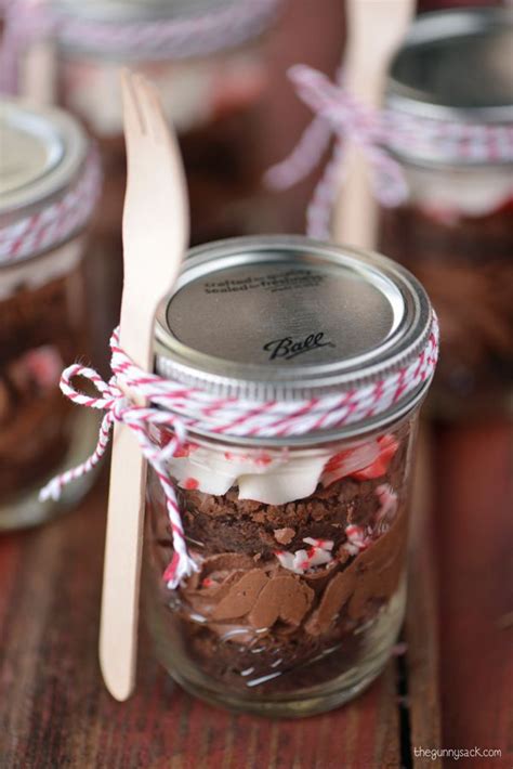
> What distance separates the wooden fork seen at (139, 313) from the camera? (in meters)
About 0.390 meters.
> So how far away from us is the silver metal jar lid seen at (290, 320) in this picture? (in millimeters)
About 411 millimeters.
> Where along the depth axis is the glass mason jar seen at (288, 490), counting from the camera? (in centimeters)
About 39.2 centimeters.
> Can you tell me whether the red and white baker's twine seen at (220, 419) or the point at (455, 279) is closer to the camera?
The red and white baker's twine seen at (220, 419).
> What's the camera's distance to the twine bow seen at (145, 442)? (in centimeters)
About 39.3 centimeters.
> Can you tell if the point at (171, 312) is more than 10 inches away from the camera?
Yes.
